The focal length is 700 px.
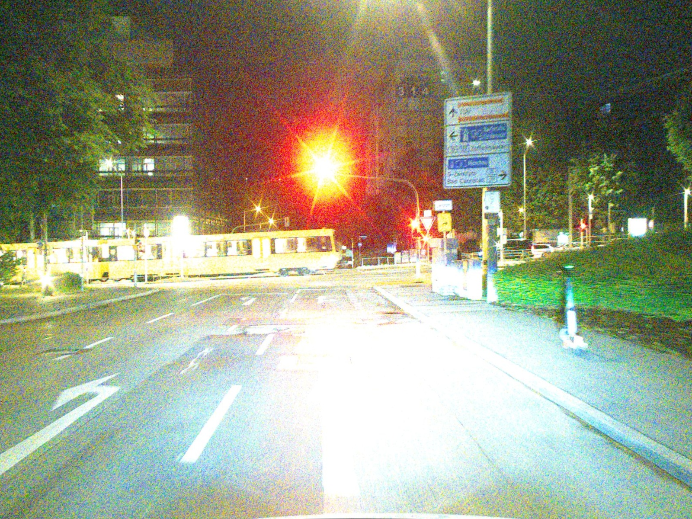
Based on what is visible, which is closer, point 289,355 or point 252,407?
point 252,407

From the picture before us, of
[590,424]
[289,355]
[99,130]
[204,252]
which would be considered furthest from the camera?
[204,252]

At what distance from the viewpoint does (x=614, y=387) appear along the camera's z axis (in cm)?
759

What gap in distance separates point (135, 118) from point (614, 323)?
48.8ft

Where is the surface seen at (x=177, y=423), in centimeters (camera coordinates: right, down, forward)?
(-154, 143, 641)

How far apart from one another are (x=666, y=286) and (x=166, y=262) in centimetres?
4846

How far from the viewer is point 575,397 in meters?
7.22

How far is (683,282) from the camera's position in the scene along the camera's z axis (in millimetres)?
11394

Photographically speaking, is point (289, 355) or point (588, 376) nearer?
point (588, 376)

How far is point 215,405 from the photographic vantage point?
7.26 metres

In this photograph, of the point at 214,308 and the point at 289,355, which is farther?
the point at 214,308

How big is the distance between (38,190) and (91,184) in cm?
358

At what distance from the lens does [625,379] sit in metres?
7.97

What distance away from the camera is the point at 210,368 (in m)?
9.73

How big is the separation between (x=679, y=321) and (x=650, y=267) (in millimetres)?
2666

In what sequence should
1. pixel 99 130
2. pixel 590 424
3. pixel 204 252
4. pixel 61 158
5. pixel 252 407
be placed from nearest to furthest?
1. pixel 590 424
2. pixel 252 407
3. pixel 61 158
4. pixel 99 130
5. pixel 204 252

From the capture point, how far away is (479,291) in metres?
21.2

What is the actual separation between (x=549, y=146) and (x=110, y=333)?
70.0 m

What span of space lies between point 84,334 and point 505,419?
10324 millimetres

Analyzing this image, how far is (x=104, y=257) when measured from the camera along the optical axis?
58.4 meters

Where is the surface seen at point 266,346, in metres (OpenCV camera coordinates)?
(-1.40, 1.45, 12.27)

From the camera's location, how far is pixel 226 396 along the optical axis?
304 inches

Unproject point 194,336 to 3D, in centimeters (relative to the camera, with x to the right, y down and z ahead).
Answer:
(-294, 143, 1362)
